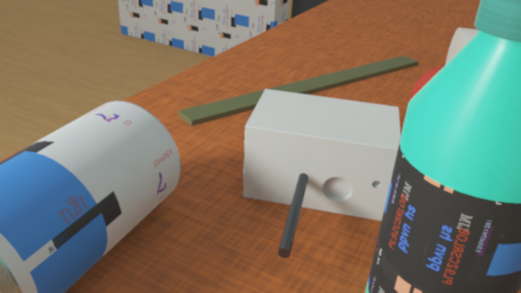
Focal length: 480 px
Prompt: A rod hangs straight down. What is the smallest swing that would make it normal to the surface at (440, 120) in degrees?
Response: 60 degrees.

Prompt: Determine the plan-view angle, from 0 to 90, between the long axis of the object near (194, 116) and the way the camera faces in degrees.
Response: 52 degrees.

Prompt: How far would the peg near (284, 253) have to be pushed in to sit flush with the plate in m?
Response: 0.07 m.

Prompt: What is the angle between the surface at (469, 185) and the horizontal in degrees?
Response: 90 degrees.

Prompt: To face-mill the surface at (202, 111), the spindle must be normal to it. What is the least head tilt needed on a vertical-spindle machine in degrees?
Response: 0 degrees.

